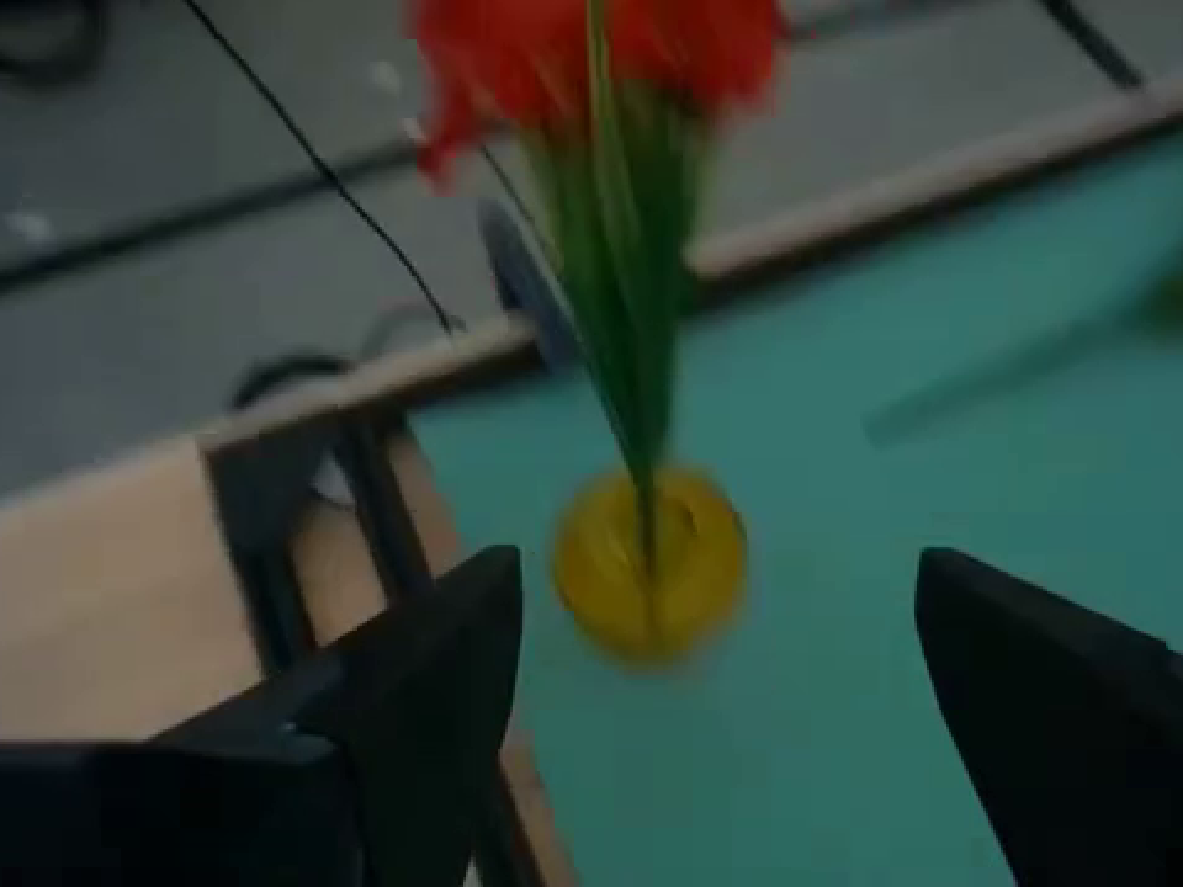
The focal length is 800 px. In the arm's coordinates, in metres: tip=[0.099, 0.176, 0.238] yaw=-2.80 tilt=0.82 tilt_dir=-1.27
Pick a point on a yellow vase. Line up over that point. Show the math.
Yellow vase: pixel (644, 612)
Where the gripper would land: (662, 769)
Error right in the picture ≈ -0.009 m
Error up in the picture ≈ 0.047 m
Picture right, in the arm's axes = (cos(yaw), sin(yaw)) = (cos(-2.80), sin(-2.80)) = (-0.942, -0.335)
Picture up, in the arm's axes = (-sin(yaw), cos(yaw)) = (0.335, -0.942)
Move = error right · picture right + error up · picture up = -0.009 · (-0.942, -0.335) + 0.047 · (0.335, -0.942) = (0.024, -0.041) m
New position = tip + move = (0.099, 0.176) + (0.024, -0.041) = (0.123, 0.135) m
Distance to move = √(0.024² + (-0.041)²) = 0.048 m
Lined up before the move (within 0.02 m)? 0.048 ≥ 0.02, so no
